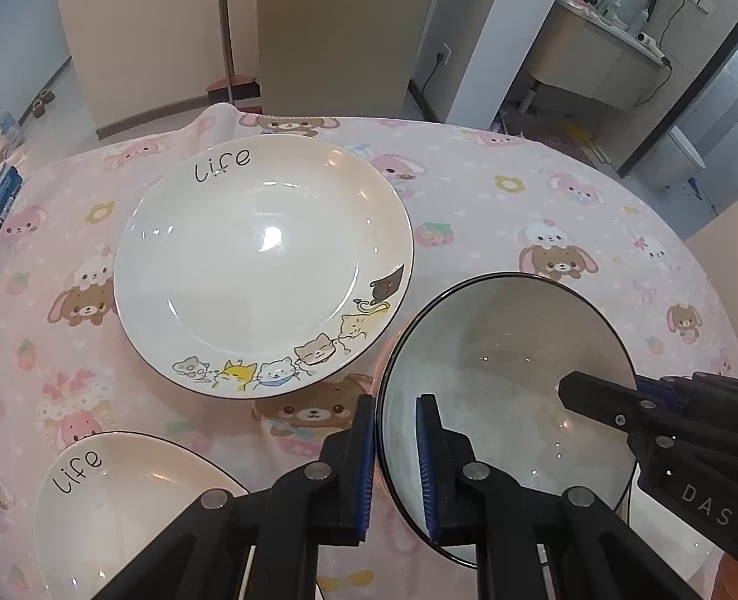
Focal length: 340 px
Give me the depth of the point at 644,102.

The estimated depth of the point at 644,102 from the camera is 119.7 cm.

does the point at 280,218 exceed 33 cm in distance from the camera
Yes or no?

No.

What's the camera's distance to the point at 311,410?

In camera coordinates, the point at 311,410 has a depth of 19.1 cm.

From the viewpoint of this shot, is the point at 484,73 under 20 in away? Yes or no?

No.

